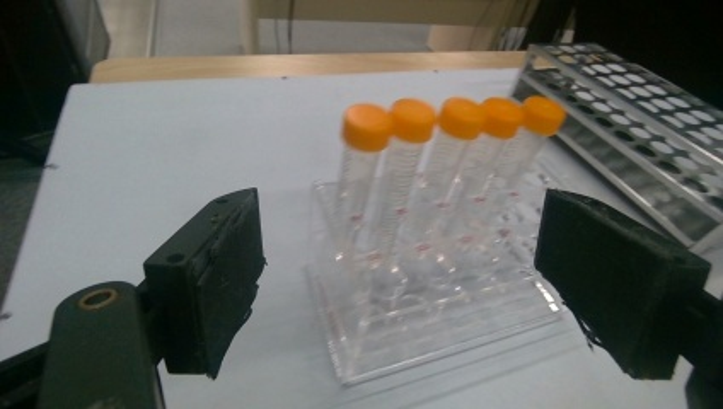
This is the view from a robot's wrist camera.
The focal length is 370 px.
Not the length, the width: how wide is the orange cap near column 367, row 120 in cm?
Approx. 1.9 centimeters
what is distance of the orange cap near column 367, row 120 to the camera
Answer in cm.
Approx. 15.1 centimeters
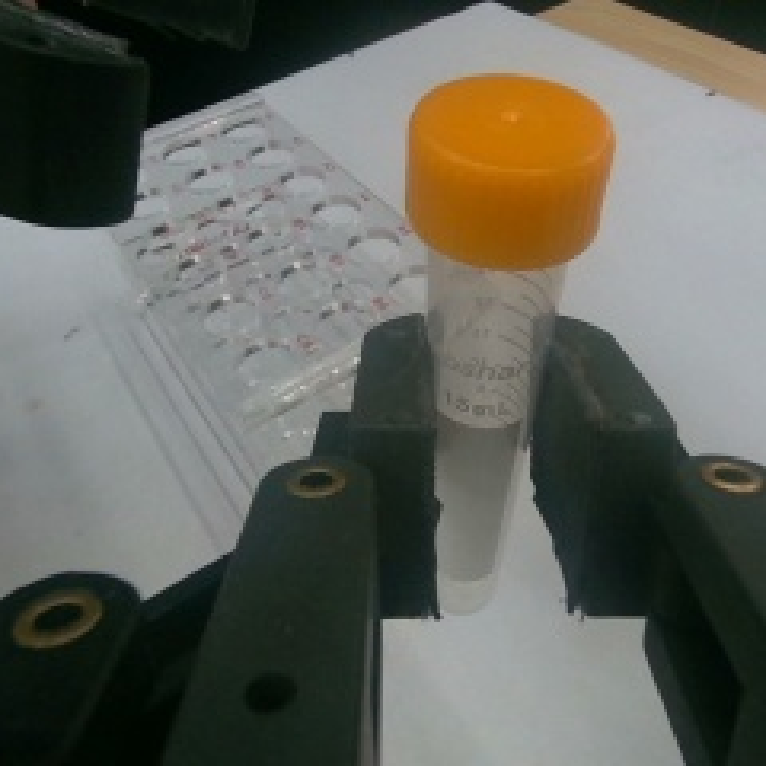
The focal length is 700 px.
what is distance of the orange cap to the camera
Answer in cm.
Approx. 6.0 centimeters
